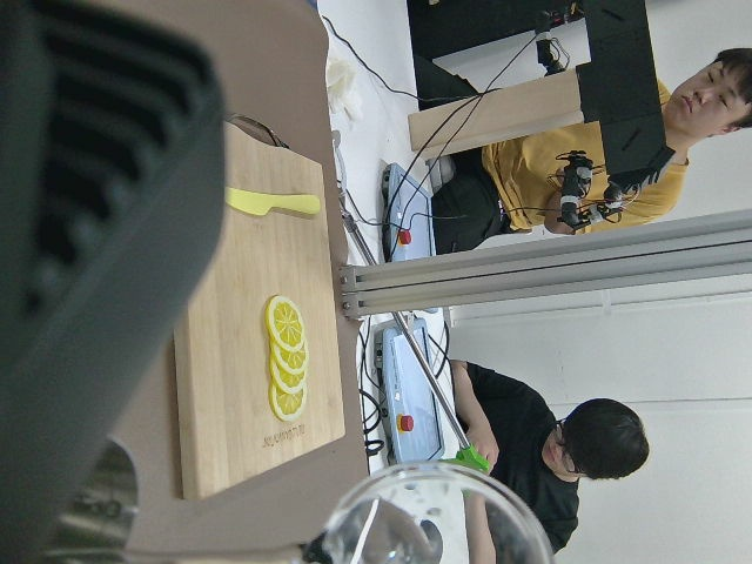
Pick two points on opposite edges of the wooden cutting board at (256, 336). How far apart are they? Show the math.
True span ≈ 32.4 cm
Opposite edges: (245, 133), (264, 471)
Span in the image = √((264 − 245)² + (471 − 133)²) = 339 px
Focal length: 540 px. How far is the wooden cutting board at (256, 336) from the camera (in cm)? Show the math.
Distance from the camera = focal length × true span ÷ span in the image = 540 × 32.4 ÷ 339 = 51.6 cm
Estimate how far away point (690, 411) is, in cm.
222.0
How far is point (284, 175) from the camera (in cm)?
59.0
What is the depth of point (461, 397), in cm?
153.9
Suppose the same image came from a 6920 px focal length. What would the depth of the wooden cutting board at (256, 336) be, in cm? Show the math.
Distance from the camera = focal length × true span ÷ span in the image = 6920 × 32.4 ÷ 339 = 661.4 cm
